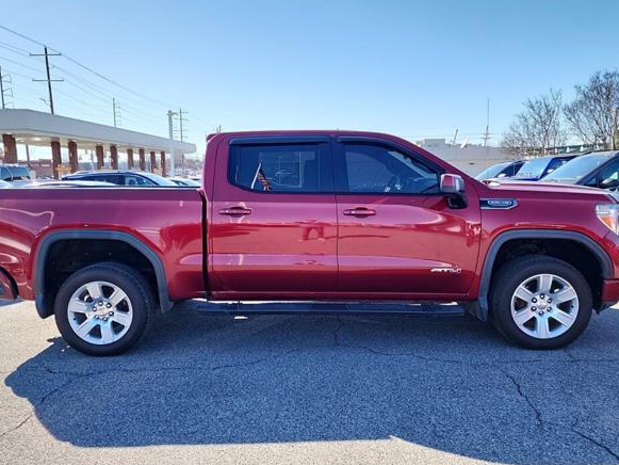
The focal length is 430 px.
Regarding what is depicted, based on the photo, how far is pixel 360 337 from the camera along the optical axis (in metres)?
4.43

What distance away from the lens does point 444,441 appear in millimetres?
2773

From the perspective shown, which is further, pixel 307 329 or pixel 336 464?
pixel 307 329

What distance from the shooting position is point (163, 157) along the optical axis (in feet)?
211

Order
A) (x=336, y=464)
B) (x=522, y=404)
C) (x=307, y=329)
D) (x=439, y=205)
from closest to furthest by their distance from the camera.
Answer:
1. (x=336, y=464)
2. (x=522, y=404)
3. (x=439, y=205)
4. (x=307, y=329)

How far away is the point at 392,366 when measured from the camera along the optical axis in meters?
3.78

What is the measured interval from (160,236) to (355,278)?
182 cm

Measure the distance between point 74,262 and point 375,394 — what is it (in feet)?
10.4

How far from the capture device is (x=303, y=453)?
8.70 feet

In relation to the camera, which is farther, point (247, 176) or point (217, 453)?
point (247, 176)

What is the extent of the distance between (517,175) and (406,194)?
10749 mm

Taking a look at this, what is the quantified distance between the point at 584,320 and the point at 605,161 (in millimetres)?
5644

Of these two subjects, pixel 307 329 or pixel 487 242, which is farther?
pixel 307 329

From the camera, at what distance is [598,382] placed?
3521mm

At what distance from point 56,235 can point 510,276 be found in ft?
13.7

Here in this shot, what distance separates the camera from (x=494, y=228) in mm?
3928

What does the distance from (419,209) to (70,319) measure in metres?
3.36

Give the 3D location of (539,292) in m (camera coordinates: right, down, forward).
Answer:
(2.14, 0.56, 4.06)

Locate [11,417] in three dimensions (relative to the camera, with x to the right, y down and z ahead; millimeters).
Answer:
(-2122, 1313, 3031)

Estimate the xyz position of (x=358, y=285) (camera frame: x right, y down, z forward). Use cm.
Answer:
(45, 49, 403)

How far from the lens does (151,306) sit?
13.3ft

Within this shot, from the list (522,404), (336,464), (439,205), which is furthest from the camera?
(439,205)

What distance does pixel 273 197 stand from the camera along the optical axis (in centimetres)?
391
